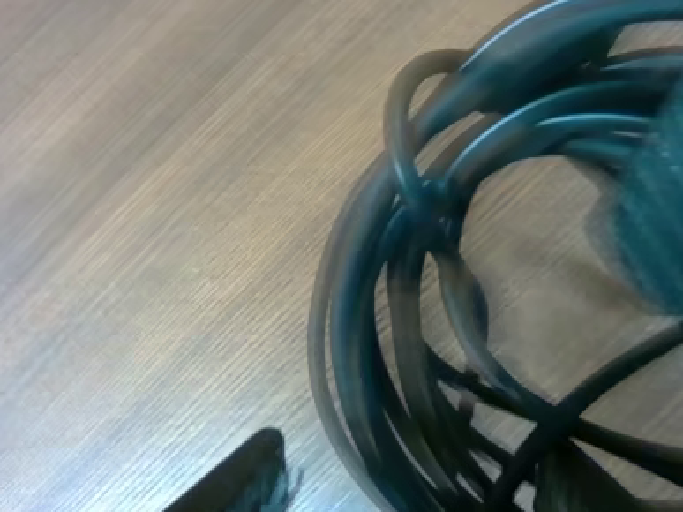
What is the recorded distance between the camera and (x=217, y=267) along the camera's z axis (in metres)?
0.252

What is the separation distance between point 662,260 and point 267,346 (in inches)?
7.22

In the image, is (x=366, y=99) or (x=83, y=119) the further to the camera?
(x=83, y=119)

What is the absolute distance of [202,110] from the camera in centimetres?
28.6

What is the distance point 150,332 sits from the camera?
25.6 cm

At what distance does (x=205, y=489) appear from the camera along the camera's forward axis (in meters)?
0.073

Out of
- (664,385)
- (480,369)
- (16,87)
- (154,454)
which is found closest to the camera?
(664,385)

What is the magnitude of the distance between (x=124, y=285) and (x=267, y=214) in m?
0.075

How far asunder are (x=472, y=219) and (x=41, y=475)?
0.681ft

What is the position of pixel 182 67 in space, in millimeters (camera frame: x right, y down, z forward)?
(-79, -94, 300)

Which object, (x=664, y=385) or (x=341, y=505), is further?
(x=341, y=505)

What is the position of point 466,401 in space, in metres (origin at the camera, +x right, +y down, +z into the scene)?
(0.043, 0.050, 0.192)

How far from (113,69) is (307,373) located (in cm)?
20.5

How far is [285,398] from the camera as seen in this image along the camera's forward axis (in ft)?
0.723

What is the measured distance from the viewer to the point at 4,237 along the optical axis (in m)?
0.312

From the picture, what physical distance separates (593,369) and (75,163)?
26.6cm

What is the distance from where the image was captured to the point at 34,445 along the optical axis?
0.858 ft

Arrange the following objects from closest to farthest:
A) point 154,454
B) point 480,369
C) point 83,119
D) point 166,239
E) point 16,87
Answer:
point 480,369 < point 154,454 < point 166,239 < point 83,119 < point 16,87

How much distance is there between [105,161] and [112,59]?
0.206 ft

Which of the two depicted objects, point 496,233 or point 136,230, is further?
point 136,230

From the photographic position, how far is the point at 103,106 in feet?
1.032

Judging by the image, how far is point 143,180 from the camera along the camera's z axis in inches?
11.24

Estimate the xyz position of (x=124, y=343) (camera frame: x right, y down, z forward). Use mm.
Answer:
(-92, 38, 259)
